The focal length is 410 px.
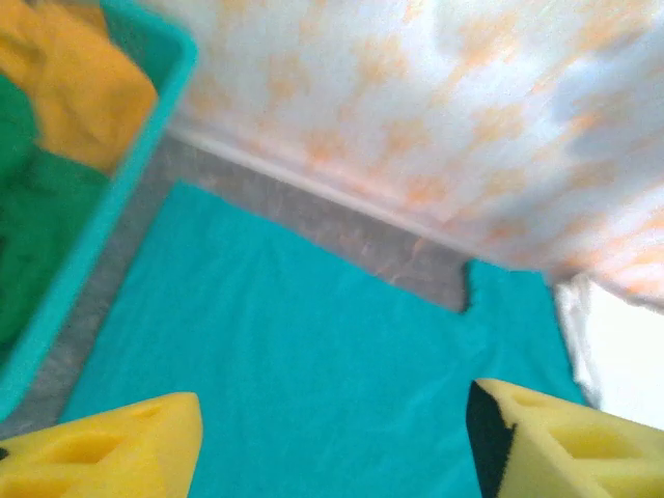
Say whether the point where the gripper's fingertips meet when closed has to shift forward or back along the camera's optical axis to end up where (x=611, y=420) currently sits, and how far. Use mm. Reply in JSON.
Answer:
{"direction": "back", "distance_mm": 24}

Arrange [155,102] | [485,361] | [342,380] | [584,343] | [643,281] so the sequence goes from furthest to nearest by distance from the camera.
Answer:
[643,281] > [584,343] > [485,361] > [342,380] > [155,102]

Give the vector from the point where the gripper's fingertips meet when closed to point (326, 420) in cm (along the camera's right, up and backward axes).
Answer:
(-0.2, -12.1, -27.8)

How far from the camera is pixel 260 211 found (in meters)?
0.44

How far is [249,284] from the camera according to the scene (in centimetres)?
39.8

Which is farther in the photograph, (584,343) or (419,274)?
(584,343)

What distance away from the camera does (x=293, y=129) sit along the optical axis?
0.47 metres

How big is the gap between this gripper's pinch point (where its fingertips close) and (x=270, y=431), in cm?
28.6

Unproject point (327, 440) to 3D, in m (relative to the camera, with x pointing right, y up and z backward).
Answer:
(0.000, -0.171, -0.364)

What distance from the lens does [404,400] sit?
0.41m

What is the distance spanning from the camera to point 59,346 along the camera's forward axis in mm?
311

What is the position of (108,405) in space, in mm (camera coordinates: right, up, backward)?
(-165, -117, -306)

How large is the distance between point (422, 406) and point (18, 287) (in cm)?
36.6

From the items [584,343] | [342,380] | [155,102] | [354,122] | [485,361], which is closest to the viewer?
[155,102]

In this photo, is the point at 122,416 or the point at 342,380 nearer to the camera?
the point at 122,416

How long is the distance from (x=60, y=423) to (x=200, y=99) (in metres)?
0.33

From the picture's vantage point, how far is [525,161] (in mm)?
466

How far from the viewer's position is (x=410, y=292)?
484 millimetres

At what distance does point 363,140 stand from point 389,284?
0.17 m

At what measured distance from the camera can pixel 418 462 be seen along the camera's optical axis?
0.39m

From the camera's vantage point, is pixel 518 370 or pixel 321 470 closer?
pixel 321 470

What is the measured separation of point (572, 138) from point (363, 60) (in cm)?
23.9

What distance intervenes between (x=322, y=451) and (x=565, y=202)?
419 mm

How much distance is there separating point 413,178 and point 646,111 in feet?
0.79

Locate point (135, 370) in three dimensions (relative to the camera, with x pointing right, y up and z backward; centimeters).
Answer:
(-15.3, -9.6, -32.4)

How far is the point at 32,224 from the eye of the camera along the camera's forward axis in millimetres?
281

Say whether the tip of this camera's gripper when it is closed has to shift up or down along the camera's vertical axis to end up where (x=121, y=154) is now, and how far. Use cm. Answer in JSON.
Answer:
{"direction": "up", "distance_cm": 11.0}
